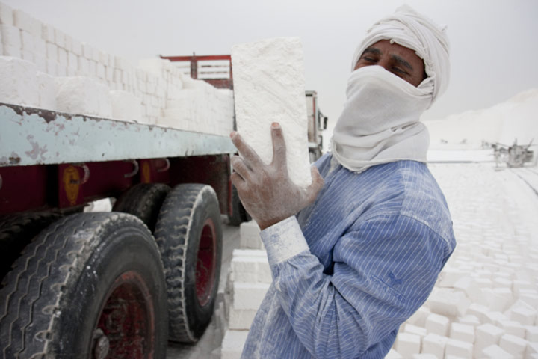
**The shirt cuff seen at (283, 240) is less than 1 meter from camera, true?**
yes

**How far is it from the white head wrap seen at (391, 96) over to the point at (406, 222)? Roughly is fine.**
about 0.26 meters

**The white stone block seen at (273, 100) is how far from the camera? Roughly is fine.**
about 0.86 meters

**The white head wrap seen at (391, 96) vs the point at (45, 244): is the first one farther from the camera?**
no

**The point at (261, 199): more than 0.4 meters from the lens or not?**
yes

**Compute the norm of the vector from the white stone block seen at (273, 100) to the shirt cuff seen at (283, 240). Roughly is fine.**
about 0.27 meters

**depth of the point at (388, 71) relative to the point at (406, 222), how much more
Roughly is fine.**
about 0.13 meters

